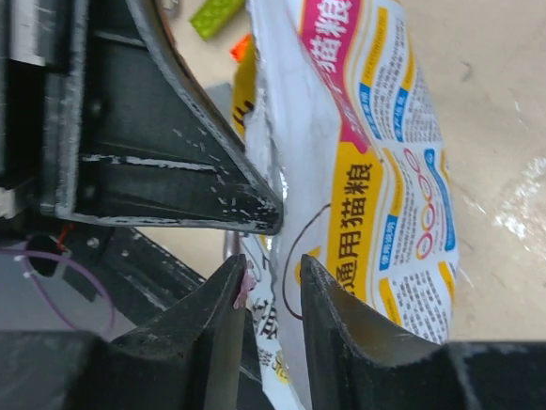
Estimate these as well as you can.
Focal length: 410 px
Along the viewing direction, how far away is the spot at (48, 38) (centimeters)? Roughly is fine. 11 cm
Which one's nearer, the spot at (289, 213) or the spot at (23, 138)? The spot at (23, 138)
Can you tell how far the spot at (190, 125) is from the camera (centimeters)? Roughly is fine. 15 cm
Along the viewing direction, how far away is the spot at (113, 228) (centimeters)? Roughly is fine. 55 cm
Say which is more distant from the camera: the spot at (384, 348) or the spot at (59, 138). The spot at (59, 138)
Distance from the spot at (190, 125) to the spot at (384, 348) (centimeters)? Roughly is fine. 10 cm
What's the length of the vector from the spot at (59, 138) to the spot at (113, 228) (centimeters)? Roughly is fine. 44 cm
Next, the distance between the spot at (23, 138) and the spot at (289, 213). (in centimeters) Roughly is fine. 10 cm
